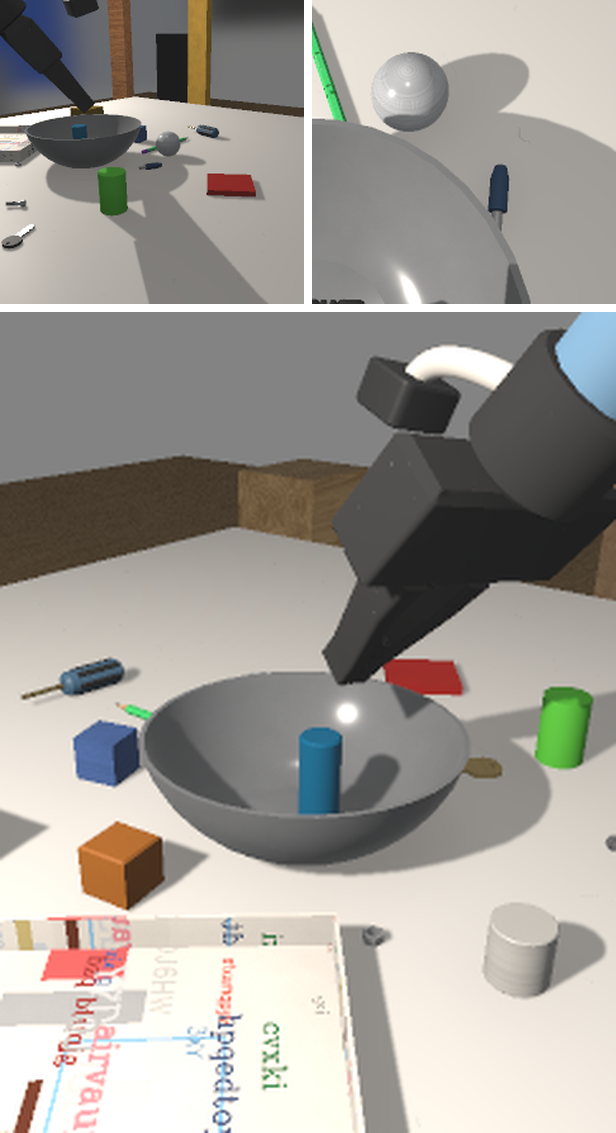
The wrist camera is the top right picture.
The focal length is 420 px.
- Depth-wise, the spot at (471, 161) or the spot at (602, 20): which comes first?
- the spot at (471, 161)
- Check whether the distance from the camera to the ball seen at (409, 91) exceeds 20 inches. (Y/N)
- N
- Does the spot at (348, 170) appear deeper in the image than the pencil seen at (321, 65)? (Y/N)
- N
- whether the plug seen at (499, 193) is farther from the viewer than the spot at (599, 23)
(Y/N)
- N
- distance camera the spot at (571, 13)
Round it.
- 12 inches
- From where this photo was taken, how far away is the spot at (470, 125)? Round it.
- 10 inches
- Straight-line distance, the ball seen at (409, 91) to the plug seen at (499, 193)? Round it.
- 3 inches
